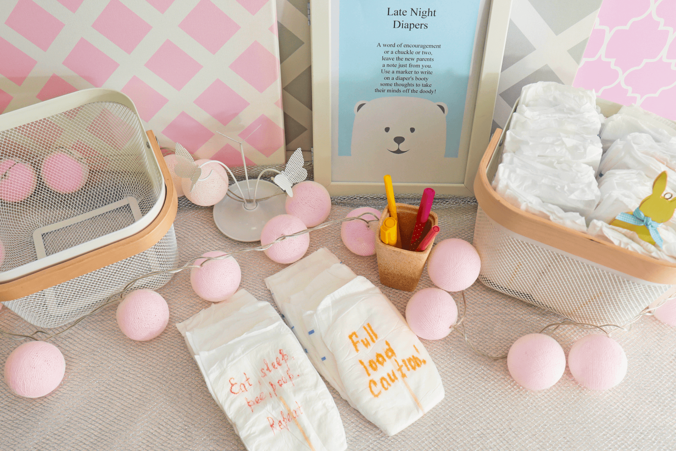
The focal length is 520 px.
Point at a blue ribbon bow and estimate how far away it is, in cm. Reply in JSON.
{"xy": [643, 222], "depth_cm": 49.0}
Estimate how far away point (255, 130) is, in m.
0.708
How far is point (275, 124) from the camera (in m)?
0.703
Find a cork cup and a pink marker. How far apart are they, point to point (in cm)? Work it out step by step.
Cork cup: at (401, 255), depth ≈ 57.0 cm
Pink marker: at (422, 215), depth ≈ 57.0 cm
Gap across the image ≈ 5.0 cm
Depth gap = 57.0 - 57.0 = 0.0 cm
Straight-line distance = √(gap across the image² + depth gap²) = √(5.0² + 0.0²) = 5.0 cm
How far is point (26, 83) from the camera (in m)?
0.637
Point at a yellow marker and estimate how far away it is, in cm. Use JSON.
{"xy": [391, 204], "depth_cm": 57.7}
